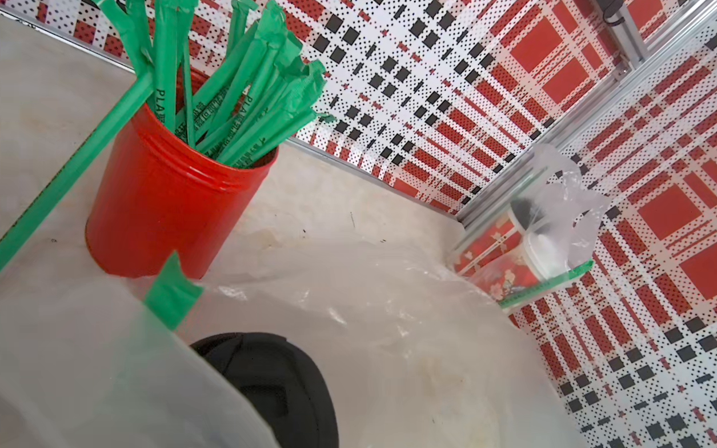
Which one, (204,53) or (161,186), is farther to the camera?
(204,53)

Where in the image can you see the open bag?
(122, 395)

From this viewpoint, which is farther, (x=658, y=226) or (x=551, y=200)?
(x=658, y=226)

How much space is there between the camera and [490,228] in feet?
2.186

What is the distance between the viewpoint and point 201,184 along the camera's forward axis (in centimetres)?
28.4

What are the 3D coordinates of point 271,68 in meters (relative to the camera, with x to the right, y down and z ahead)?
(-0.069, -0.117, 0.334)

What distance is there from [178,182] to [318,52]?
39.8 centimetres

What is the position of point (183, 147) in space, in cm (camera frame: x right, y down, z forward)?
(-11.3, -4.6, 26.9)

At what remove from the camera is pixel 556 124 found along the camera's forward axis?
802 millimetres

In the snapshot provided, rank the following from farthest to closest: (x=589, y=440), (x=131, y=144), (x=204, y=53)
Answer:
1. (x=589, y=440)
2. (x=204, y=53)
3. (x=131, y=144)

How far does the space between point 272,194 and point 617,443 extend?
68.0cm

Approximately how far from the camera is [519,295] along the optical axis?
57.0 cm

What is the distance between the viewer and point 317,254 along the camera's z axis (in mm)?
516

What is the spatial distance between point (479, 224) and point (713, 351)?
0.487 meters

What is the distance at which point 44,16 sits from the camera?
0.511 meters

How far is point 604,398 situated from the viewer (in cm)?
63.0

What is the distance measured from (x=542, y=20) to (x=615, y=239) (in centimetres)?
38.5

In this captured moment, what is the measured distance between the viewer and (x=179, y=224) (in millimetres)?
311
